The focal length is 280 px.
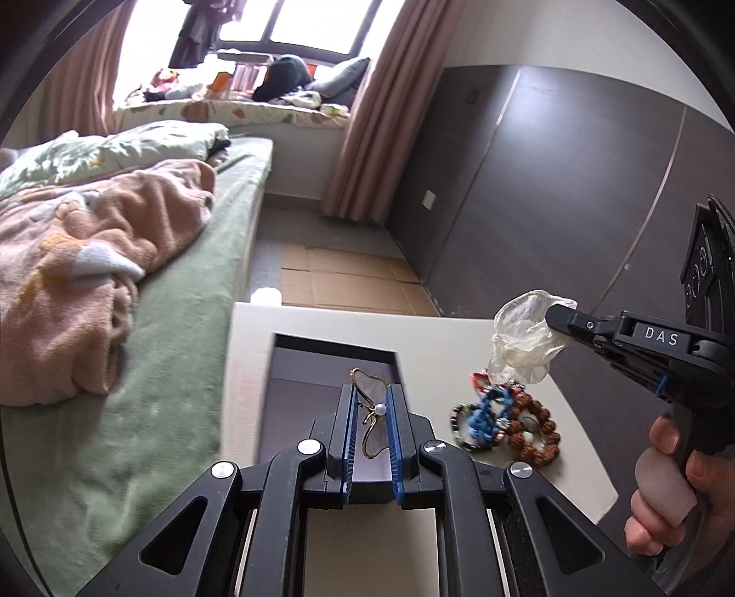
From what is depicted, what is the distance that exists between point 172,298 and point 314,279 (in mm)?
917

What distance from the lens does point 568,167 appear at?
616mm

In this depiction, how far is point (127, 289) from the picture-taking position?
217mm

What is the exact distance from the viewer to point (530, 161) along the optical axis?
757 mm

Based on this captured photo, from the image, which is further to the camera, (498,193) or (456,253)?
(456,253)

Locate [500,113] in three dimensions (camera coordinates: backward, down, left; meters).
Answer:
(-0.847, -0.853, -0.541)

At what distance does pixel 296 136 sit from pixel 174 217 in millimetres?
1360

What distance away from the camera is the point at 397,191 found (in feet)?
5.614

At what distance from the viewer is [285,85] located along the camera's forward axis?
1310mm

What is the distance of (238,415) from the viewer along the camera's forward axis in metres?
0.208

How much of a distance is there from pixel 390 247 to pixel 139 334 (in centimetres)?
153.1

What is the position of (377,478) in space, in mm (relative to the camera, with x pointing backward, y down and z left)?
(-150, 95, -4)

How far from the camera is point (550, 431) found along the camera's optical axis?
0.275 metres

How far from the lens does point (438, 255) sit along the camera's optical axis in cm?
129.0

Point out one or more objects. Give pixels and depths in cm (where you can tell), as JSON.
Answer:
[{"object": "dark grey wall panel", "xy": [551, 183], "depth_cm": 69.2}, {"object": "blue braided cord", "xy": [489, 413]}, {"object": "green sheet", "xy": [193, 322], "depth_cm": 26.3}, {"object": "wide window", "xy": [293, 23]}, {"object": "pale cream tabletop", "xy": [441, 335], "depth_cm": 38.0}, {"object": "dark multicoloured bead bracelet", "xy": [460, 427]}]

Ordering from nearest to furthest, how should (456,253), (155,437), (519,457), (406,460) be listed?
(406,460) → (155,437) → (519,457) → (456,253)

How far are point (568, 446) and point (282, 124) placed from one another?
1.779 meters

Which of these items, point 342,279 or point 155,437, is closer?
point 155,437
